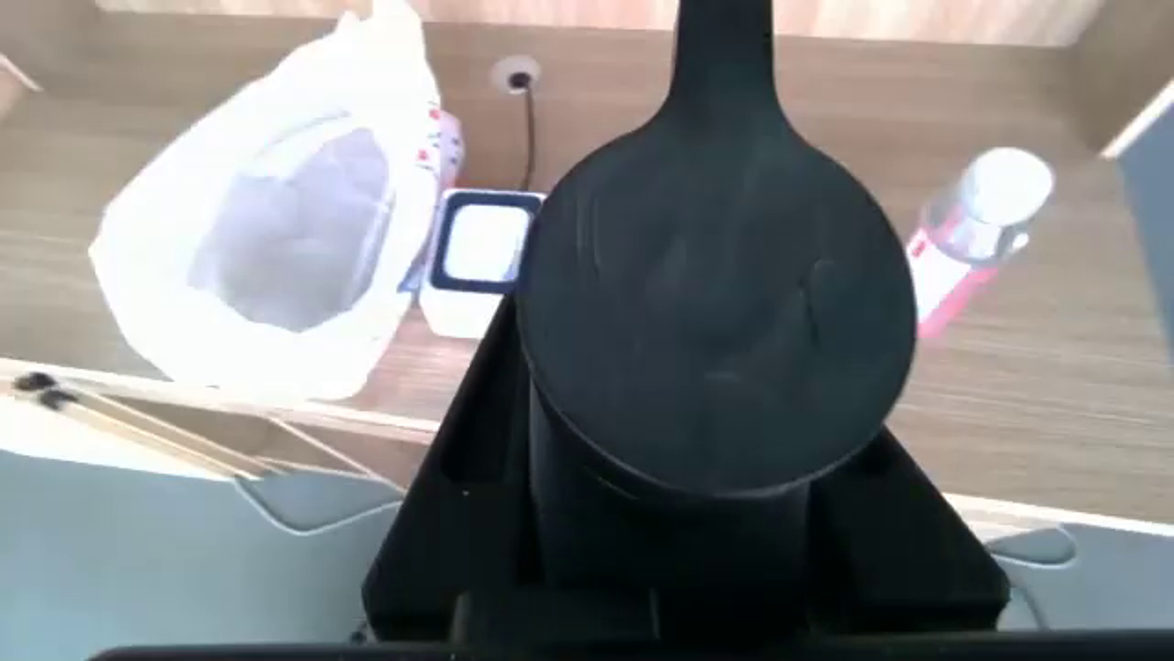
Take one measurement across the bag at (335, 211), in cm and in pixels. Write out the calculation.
True size ≈ 32.0 cm
Edges: (145, 355), (456, 122)
Apparent size = sqrt((456 - 145)^2 + (355 - 122)^2) = 389 px
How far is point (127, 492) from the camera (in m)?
1.153
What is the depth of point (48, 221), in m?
0.593
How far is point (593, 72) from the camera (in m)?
0.650
